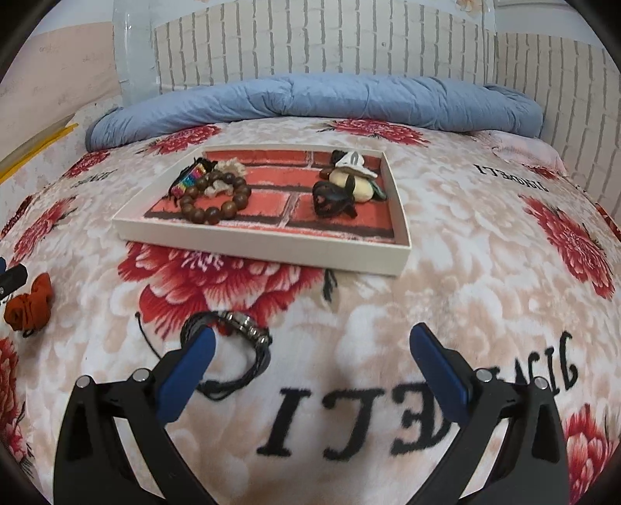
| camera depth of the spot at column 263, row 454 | 10 cm |
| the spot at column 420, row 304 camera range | 18 cm |
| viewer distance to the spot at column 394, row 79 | 67 cm |
